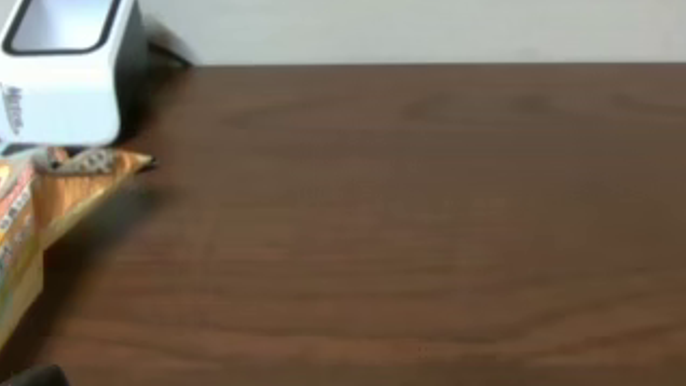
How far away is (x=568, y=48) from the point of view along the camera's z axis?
0.579 metres

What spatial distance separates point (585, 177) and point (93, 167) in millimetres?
289

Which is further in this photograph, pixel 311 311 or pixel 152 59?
pixel 152 59

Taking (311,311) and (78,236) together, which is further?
(78,236)

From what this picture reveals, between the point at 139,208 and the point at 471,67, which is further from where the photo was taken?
the point at 471,67

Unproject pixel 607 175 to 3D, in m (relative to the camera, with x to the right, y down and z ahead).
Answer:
(0.169, -0.011, 0.432)

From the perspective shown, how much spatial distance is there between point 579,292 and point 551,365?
5.4cm

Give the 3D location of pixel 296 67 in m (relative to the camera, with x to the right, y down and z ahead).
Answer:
(-0.038, -0.107, 0.605)

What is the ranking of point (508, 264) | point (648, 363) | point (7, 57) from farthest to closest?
point (7, 57) > point (508, 264) > point (648, 363)

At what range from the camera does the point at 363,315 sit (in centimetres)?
34.5

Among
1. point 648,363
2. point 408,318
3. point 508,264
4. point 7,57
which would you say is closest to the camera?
point 648,363

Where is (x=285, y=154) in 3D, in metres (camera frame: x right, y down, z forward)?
(-0.037, -0.027, 0.484)

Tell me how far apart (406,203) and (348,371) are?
5.28 inches

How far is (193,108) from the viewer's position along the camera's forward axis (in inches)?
21.71

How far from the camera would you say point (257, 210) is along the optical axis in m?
0.428

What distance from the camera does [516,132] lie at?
48.5cm

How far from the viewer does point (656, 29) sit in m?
0.561

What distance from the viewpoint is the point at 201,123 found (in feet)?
1.737

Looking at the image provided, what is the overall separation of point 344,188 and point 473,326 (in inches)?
5.59

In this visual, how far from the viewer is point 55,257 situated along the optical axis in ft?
1.325

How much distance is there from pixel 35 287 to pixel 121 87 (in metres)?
0.197

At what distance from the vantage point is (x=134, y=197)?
1.475ft

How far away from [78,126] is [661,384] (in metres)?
0.396
